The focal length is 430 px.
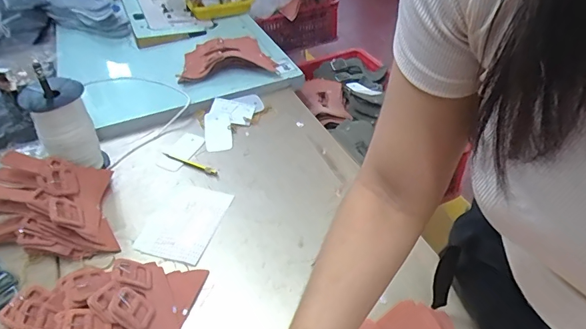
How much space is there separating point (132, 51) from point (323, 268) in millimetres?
911

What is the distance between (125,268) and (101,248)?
10.0 cm

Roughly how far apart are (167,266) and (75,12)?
33.33 inches

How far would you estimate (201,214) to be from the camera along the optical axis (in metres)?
0.716

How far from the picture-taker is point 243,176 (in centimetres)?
76.3

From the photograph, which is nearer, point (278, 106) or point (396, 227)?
point (396, 227)

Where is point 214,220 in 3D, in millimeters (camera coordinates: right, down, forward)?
(-130, 93, 701)

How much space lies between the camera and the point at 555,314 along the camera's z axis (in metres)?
0.357

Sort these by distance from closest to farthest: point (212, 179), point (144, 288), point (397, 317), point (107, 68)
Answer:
point (397, 317) → point (144, 288) → point (212, 179) → point (107, 68)

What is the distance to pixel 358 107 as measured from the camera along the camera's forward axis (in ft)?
3.730

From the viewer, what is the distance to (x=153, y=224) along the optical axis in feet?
2.314

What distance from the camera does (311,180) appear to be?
0.753 m

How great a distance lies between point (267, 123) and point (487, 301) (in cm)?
53.8

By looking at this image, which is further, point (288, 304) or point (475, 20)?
point (288, 304)

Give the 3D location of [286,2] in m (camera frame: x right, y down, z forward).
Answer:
(-0.027, -0.638, 1.666)

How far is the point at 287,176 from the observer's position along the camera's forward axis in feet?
2.472

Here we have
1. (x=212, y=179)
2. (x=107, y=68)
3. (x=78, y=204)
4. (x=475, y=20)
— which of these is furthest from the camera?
(x=107, y=68)

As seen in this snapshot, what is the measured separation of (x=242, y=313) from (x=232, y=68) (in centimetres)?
57.9

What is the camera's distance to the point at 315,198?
0.719 meters

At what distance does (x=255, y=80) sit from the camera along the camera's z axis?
94.9cm

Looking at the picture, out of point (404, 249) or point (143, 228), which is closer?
point (404, 249)

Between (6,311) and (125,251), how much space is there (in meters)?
0.166

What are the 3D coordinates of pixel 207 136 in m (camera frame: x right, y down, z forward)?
(-0.173, -0.055, 0.849)
